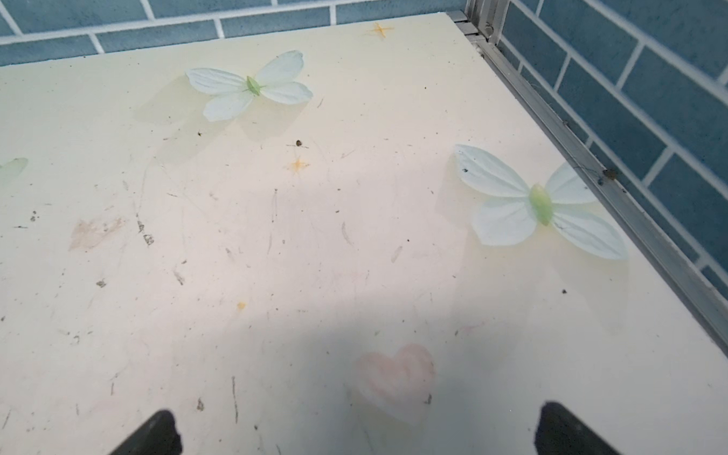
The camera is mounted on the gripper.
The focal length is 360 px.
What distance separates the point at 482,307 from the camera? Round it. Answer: About 19 centimetres.
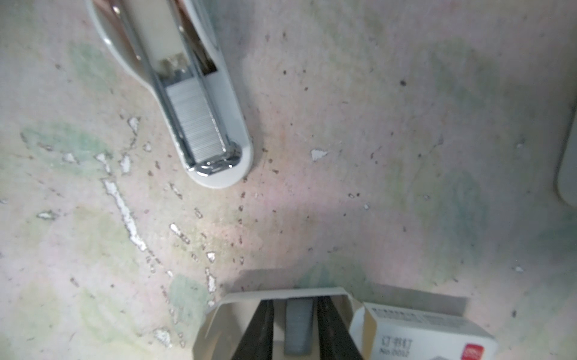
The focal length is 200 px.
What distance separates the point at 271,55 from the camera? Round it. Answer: About 8 centimetres.
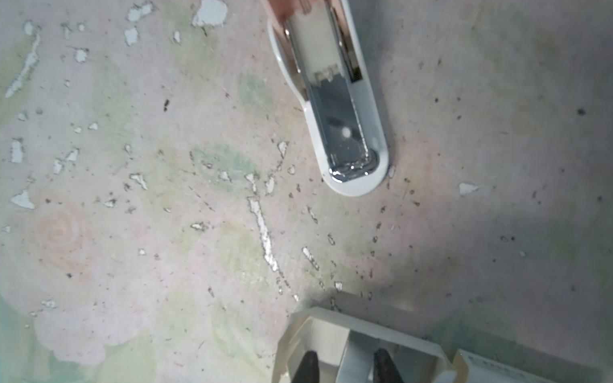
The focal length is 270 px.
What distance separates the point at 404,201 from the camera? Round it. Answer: About 11 centimetres.
